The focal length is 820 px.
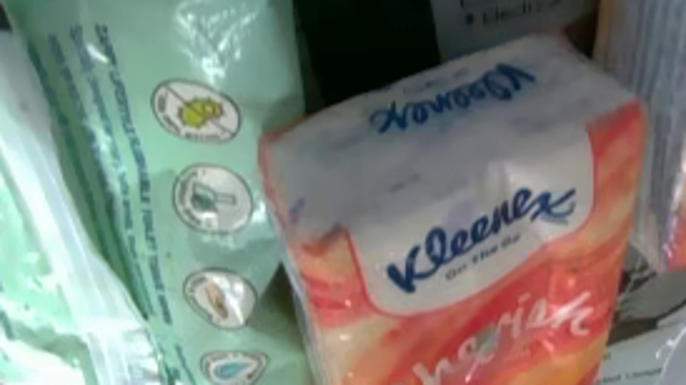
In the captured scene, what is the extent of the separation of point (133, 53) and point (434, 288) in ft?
0.17

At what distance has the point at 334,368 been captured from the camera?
125mm

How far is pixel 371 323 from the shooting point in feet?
0.38

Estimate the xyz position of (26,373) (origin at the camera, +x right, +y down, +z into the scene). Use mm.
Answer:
(-58, 33, 153)

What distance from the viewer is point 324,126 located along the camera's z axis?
112 millimetres

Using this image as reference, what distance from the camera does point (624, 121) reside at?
4.38 inches

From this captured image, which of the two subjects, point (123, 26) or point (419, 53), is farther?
point (419, 53)

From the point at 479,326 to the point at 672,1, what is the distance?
5.7 cm

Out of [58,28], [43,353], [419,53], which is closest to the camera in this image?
[58,28]

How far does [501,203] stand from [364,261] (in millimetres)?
21

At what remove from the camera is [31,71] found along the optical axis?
0.11m

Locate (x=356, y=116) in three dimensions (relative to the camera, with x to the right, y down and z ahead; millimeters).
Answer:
(2, -11, 112)

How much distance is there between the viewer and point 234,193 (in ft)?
0.41

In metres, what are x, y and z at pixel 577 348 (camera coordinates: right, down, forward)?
(0.042, 0.028, 0.147)

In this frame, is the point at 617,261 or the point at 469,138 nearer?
the point at 469,138

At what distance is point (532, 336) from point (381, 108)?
5.3 cm

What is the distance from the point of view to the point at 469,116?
4.32 inches

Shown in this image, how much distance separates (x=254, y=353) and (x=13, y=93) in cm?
6.3

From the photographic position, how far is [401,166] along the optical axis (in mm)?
106

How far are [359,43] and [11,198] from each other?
58 mm

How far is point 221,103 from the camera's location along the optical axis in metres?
0.11

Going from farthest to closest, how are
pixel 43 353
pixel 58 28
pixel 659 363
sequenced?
pixel 659 363 → pixel 43 353 → pixel 58 28

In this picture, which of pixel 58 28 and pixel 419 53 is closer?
pixel 58 28
